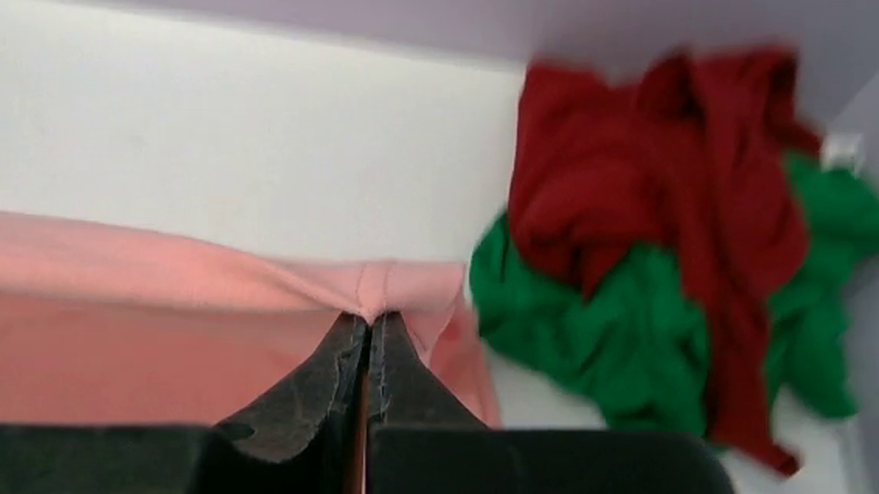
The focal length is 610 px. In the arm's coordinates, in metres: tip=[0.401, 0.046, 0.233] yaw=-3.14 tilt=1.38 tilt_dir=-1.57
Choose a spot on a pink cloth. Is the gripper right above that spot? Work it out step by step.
Pink cloth: pixel (25, 319)
Where the gripper would land: (380, 466)
Error right in the picture ≈ -0.169 m
Error up in the picture ≈ 0.048 m
Picture right, in the arm's axes = (cos(yaw), sin(yaw)) = (cos(-3.14), sin(-3.14)) = (-1.000, -0.002)
Picture up, in the arm's axes = (-sin(yaw), cos(yaw)) = (0.002, -1.000)
Move = error right · picture right + error up · picture up = -0.169 · (-1.000, -0.002) + 0.048 · (0.002, -1.000) = (0.169, -0.048) m
Target = tip + move = (0.401, 0.046) + (0.169, -0.048) = (0.570, -0.002) m
Distance to move = √(0.169² + (-0.048)²) = 0.176 m
Lined up (within 0.02 m)? 0.176 ≥ 0.02, so no
